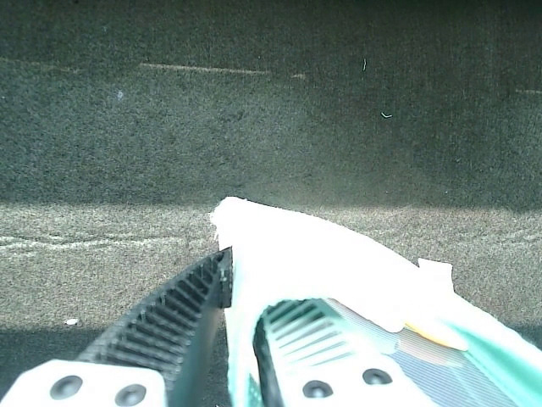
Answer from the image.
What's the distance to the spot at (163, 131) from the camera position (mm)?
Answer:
The depth is 211 millimetres.
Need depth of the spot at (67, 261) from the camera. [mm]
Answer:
224 millimetres or so.
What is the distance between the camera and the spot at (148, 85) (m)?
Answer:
Approximately 0.205 metres.
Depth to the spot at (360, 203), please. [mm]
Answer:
It's roughly 232 millimetres from the lens.
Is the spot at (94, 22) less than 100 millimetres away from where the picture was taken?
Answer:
Nope.
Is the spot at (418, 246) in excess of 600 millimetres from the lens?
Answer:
Nope.
